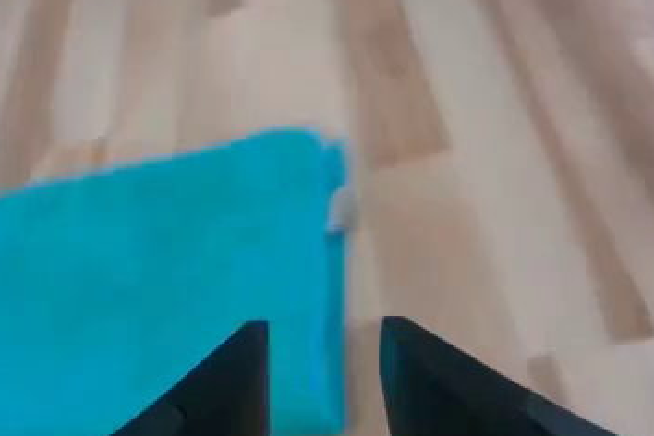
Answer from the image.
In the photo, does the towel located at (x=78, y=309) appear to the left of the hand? yes
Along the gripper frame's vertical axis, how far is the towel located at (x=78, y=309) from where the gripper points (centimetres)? 6.6 cm down.
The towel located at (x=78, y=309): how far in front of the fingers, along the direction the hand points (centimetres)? Approximately 14.6 cm.
